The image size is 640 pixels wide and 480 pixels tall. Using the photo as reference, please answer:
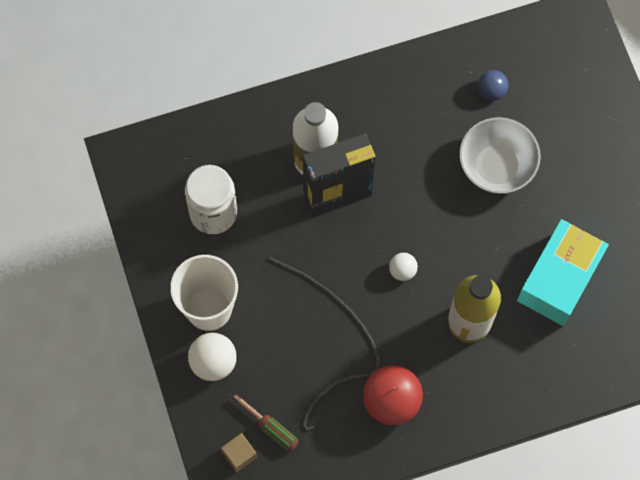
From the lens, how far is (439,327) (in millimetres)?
2430

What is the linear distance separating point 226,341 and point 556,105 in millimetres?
612

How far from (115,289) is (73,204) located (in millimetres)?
184

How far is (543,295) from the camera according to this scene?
2.381 meters

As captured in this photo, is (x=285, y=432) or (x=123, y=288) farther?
(x=123, y=288)

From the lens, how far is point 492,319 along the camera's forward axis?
2.341 meters

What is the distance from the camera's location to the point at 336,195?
242.5 cm

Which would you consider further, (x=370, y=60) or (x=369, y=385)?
(x=370, y=60)

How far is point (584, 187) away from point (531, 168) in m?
0.086

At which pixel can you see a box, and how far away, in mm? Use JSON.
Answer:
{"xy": [562, 272], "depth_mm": 2391}

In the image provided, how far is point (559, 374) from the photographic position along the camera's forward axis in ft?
7.907

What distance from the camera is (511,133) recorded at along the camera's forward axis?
249.7 cm

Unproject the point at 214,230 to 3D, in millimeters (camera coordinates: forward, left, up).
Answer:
(2449, 151, 14)

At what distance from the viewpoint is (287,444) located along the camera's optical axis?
235.7 cm

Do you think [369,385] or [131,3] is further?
[131,3]

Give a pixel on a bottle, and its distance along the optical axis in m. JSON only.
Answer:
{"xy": [473, 308], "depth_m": 2.289}

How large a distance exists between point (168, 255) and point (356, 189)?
0.944 feet

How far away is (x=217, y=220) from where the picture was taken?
2410 millimetres

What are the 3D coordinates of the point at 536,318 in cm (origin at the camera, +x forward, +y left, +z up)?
(243.5, -30.9, -11.2)
